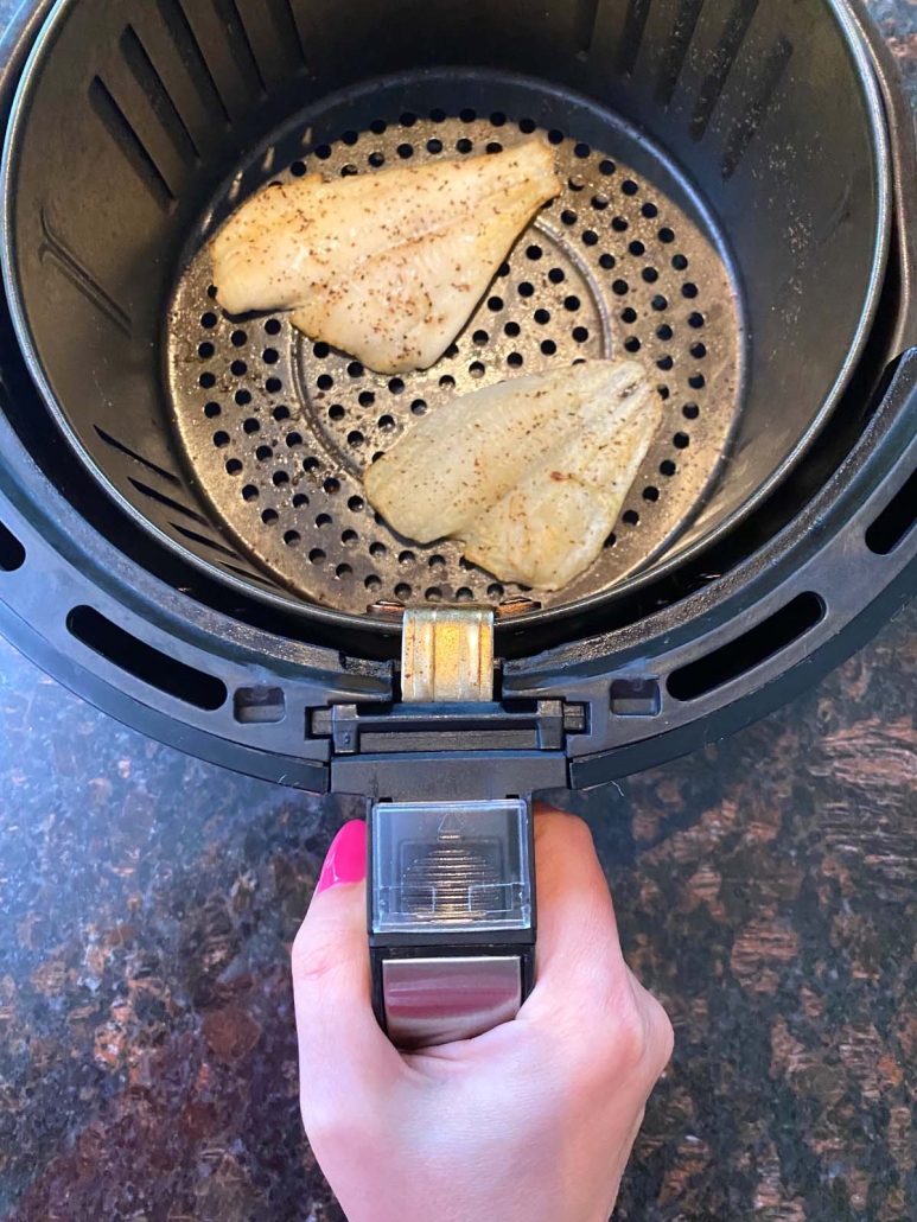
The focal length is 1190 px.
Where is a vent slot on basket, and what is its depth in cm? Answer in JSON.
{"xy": [146, 660], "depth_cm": 29.1}
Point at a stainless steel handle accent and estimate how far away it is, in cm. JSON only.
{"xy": [449, 997], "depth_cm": 27.3}
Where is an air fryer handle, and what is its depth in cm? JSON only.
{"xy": [450, 915], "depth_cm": 26.1}
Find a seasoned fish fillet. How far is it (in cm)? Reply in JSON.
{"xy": [383, 250], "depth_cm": 38.9}
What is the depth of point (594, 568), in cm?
37.1
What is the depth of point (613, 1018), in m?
0.286
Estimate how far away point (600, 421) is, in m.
0.374
